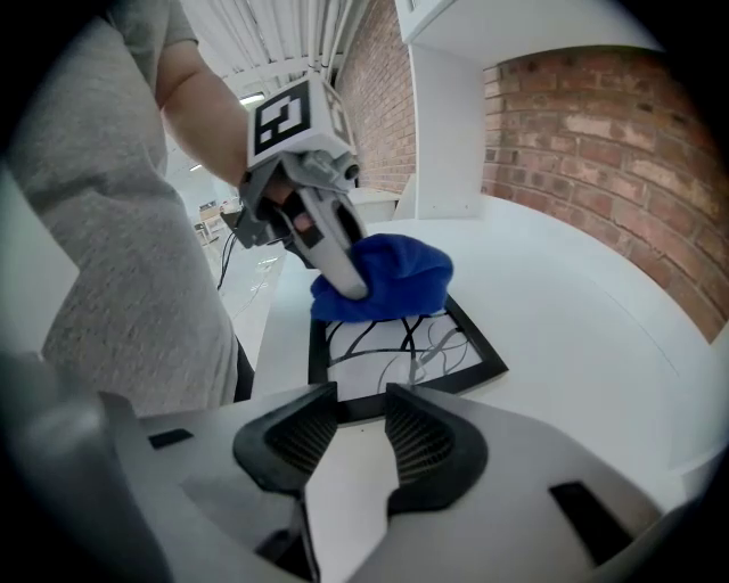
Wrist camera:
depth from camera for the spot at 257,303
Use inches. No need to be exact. 60 inches
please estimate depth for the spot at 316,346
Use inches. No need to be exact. 6 inches
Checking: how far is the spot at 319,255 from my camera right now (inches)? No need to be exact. 5 inches
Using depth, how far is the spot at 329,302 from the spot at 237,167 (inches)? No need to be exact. 7 inches
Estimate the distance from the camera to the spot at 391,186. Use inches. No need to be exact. 49 inches
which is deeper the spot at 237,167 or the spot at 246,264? the spot at 246,264
